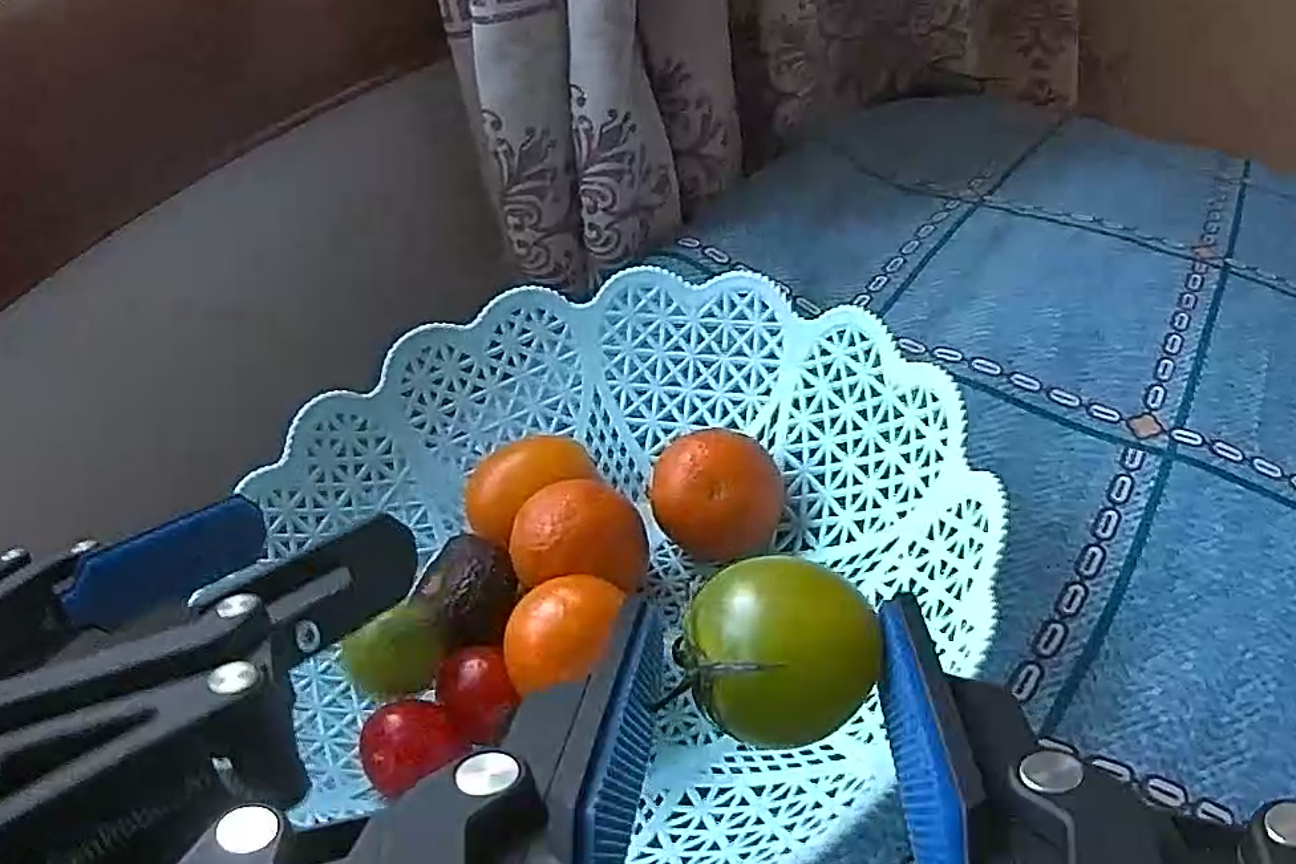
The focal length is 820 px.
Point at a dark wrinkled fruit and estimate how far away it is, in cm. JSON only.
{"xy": [470, 585], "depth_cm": 21.2}
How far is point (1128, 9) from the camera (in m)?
0.928
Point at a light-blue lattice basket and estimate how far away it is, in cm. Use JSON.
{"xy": [661, 357], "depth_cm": 27.8}
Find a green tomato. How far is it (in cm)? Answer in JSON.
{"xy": [780, 645], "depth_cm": 10.7}
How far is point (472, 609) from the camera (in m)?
0.210
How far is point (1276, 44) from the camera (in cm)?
83.3
